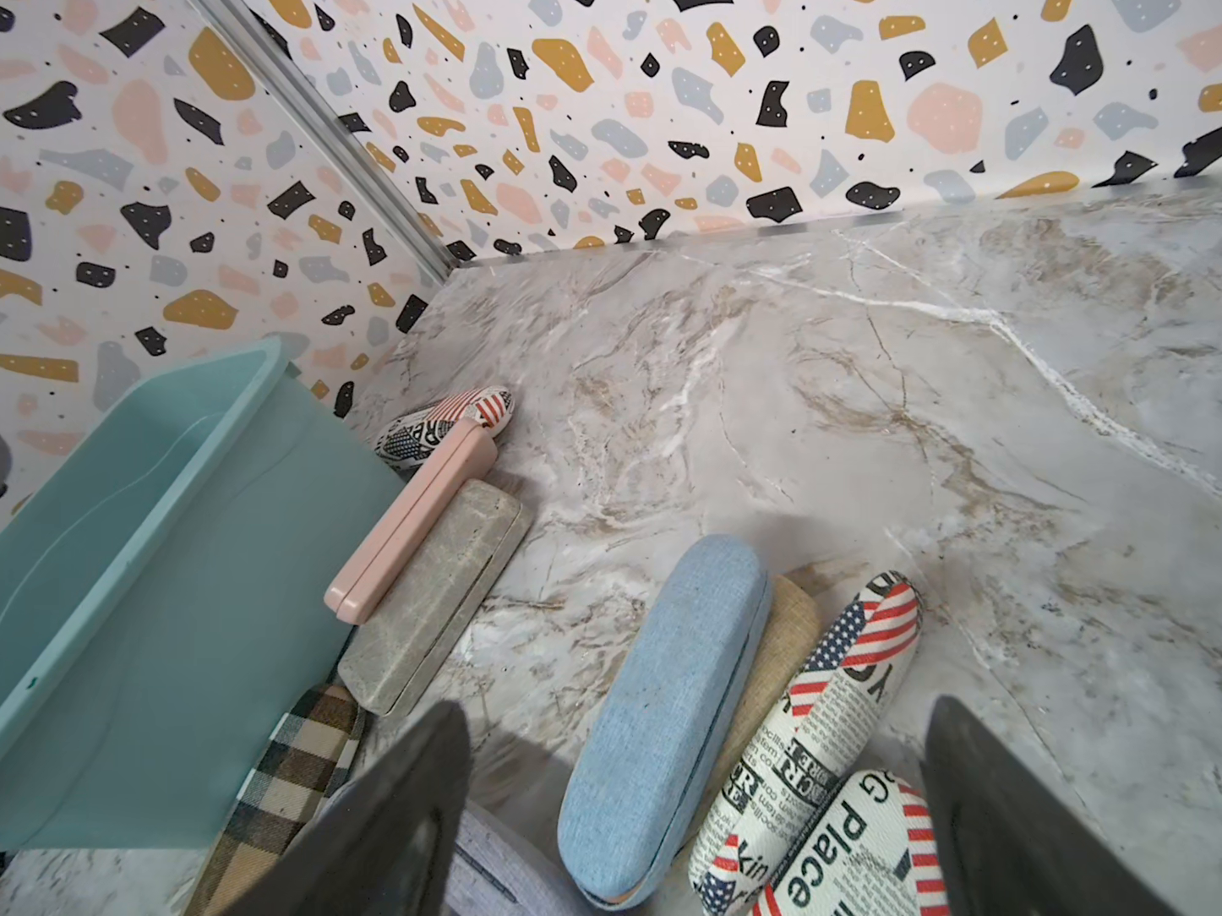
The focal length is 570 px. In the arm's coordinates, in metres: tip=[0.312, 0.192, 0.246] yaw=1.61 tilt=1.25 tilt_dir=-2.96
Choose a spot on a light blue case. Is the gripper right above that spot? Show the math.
Light blue case: at (637, 783)
Going straight down, the gripper lands at: (888, 881)
Gap right in the image: about -0.095 m
Gap up in the image: about 0.032 m
Image right, in the arm's axes = (cos(yaw), sin(yaw)) = (cos(1.61), sin(1.61)) = (-0.039, 0.999)
Image up, in the arm's axes = (-sin(yaw), cos(yaw)) = (-0.999, -0.039)
Move = gap right * image right + gap up * image up = -0.095 * (-0.039, 0.999) + 0.032 * (-0.999, -0.039) = (-0.028, -0.096) m
Goal = tip + move = (0.312, 0.192) + (-0.028, -0.096) = (0.284, 0.096) m
Length of the move = sqrt((-0.028)^2 + (-0.096)^2) = 0.100 m
Lined up (within 0.02 m)? 0.100 >= 0.02, so no
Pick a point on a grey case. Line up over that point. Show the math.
Grey case: at (400, 646)
Going straight down, the gripper lands at: (888, 881)
Gap right in the image: about -0.300 m
Gap up in the image: about 0.128 m
Image right, in the arm's axes = (cos(yaw), sin(yaw)) = (cos(1.61), sin(1.61)) = (-0.039, 0.999)
Image up, in the arm's axes = (-sin(yaw), cos(yaw)) = (-0.999, -0.039)
Move = gap right * image right + gap up * image up = -0.300 * (-0.039, 0.999) + 0.128 * (-0.999, -0.039) = (-0.116, -0.305) m
Goal = tip + move = (0.312, 0.192) + (-0.116, -0.305) = (0.196, -0.113) m
Length of the move = sqrt((-0.116)^2 + (-0.305)^2) = 0.326 m
Already lined up (within 0.02 m)? 0.326 >= 0.02, so no
